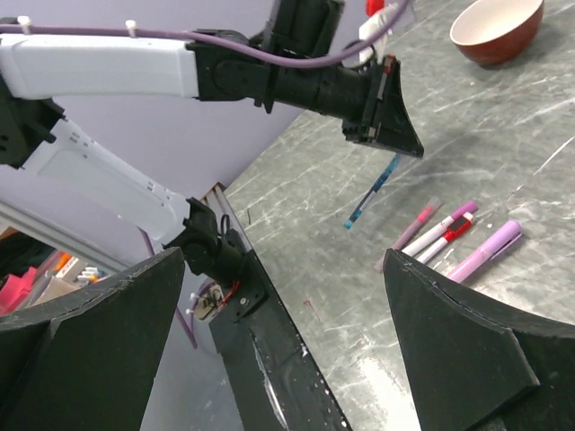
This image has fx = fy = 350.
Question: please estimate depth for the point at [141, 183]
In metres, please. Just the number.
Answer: 0.459

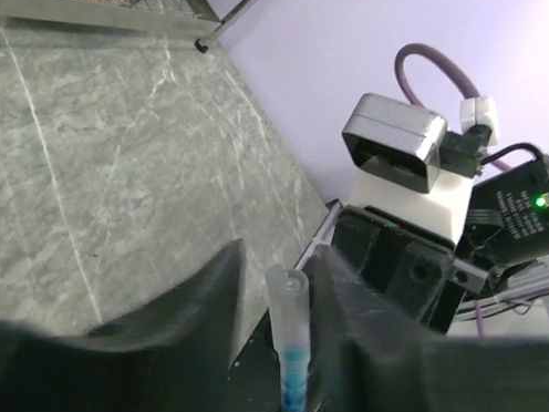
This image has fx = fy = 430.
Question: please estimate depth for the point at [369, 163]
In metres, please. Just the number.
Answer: 0.211

